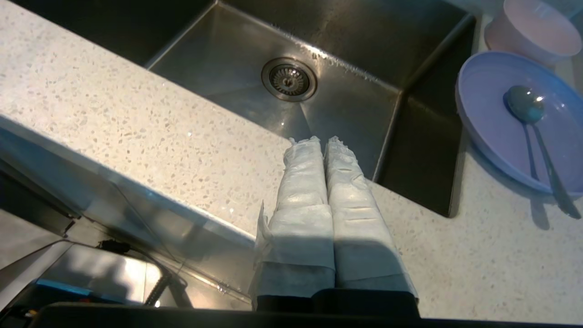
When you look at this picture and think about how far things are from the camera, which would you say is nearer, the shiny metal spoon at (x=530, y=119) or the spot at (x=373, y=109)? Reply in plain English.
The shiny metal spoon at (x=530, y=119).
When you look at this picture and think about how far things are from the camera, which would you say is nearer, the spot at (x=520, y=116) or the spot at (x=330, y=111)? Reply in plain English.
The spot at (x=520, y=116).
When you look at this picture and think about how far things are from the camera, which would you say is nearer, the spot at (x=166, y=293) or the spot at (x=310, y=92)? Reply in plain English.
The spot at (x=310, y=92).
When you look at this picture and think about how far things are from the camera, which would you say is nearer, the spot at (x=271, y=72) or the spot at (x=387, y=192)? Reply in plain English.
The spot at (x=387, y=192).
